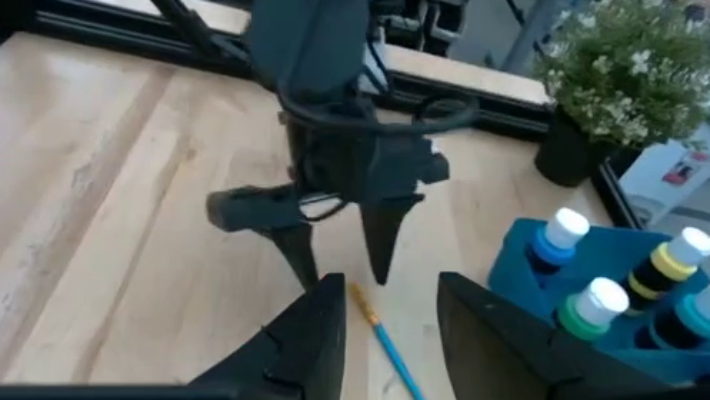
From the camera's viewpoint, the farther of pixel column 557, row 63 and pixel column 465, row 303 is pixel column 557, row 63.
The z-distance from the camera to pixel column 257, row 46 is 230 millimeters.
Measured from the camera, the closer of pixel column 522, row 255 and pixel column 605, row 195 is pixel column 522, row 255.
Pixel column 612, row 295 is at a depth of 316 millimeters.
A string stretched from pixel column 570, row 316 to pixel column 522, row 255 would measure 67 millimeters.
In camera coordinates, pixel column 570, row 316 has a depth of 329 millimeters.
